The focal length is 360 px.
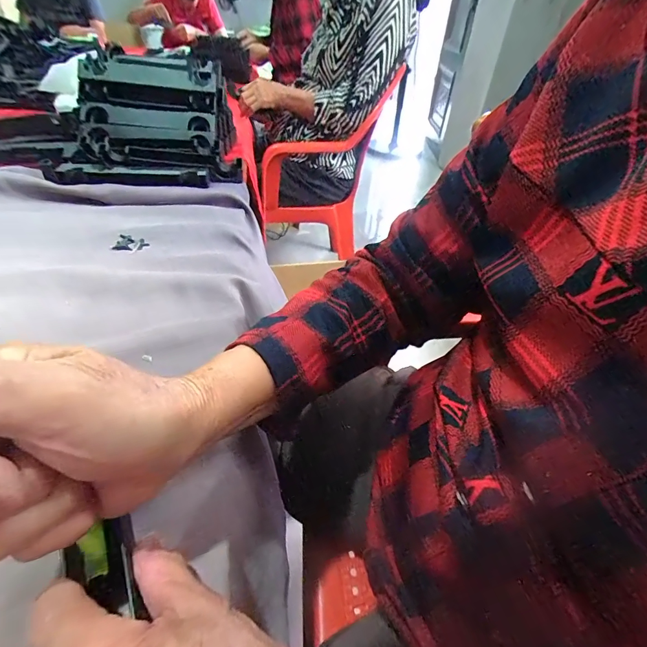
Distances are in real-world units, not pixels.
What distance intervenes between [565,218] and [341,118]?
83.8 centimetres

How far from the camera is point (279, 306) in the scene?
37.1cm

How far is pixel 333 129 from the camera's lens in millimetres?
914

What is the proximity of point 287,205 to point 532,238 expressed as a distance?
2.919 feet

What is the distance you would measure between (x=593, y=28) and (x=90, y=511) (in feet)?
1.03

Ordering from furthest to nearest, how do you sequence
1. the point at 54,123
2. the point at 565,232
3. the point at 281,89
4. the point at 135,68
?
the point at 281,89
the point at 54,123
the point at 135,68
the point at 565,232

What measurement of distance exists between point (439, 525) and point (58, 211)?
557 millimetres

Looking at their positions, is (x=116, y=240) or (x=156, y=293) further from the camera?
(x=116, y=240)

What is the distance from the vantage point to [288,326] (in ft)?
0.77

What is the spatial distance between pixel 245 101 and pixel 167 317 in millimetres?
824

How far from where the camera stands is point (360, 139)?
36.56 inches

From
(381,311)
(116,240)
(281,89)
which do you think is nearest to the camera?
(381,311)

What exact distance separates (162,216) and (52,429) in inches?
16.38

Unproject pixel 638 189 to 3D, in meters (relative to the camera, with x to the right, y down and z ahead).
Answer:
(0.131, -0.055, 0.151)

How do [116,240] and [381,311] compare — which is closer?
[381,311]

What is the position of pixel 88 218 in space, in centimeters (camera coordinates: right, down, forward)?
(-29.9, -13.4, 46.3)

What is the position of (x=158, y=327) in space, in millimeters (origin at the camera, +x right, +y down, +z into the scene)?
(-143, 3, 315)

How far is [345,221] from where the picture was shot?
1181mm

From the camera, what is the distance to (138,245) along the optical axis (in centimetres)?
42.4

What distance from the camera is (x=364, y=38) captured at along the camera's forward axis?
2.760 feet

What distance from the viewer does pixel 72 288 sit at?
35.1cm

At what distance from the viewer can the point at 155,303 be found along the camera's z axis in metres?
0.34

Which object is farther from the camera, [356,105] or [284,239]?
[284,239]
